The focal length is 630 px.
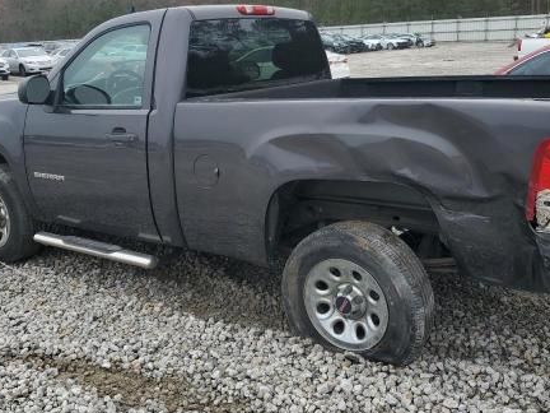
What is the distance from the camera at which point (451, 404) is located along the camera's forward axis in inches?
121

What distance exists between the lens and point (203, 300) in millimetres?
4409

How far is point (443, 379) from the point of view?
330 centimetres

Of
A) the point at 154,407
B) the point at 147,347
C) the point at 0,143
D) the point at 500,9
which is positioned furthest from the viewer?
the point at 500,9

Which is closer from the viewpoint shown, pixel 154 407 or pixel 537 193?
pixel 537 193

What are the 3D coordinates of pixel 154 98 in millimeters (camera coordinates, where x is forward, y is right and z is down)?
(3909, -740, -662)

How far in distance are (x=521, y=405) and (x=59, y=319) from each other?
9.40ft

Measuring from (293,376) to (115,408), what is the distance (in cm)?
92

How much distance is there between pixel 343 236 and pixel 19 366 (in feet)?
6.52

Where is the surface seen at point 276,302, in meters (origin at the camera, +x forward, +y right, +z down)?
(4.30, 0.01, 0.65)

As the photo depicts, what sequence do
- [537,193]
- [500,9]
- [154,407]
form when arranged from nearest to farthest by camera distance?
[537,193], [154,407], [500,9]

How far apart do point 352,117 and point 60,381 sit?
211cm

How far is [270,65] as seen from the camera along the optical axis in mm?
4541

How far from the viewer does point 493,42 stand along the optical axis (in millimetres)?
49256

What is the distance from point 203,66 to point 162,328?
1.67 meters

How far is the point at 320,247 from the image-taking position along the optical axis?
135 inches

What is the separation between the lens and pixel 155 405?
10.6ft

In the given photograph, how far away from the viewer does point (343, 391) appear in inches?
127

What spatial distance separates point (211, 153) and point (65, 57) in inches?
63.7

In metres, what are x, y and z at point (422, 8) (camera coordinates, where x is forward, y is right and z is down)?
(64.97, 15.22, -20.50)

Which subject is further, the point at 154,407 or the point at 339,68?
the point at 339,68

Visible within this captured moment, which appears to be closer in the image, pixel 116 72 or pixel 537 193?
pixel 537 193

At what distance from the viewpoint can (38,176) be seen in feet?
15.4
